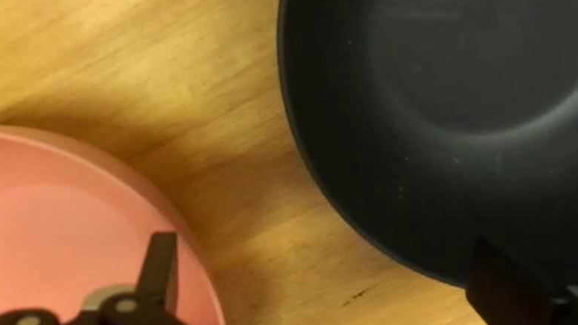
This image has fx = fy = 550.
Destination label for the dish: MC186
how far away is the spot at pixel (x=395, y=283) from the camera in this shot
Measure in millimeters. approx. 266mm
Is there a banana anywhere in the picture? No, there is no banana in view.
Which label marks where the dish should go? The dish should go to the spot labelled MC186.
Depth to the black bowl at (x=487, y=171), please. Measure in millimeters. approx. 243mm
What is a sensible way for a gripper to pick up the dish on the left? Pinch it gently by the rim.
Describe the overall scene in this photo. Two round dishes, one pink and one black, sit on a wooden surface with visible grain. Dark gripper parts poke in along the bottom edge. Both dishes are only partly in view.
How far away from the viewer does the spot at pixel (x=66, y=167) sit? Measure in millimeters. approx. 224mm
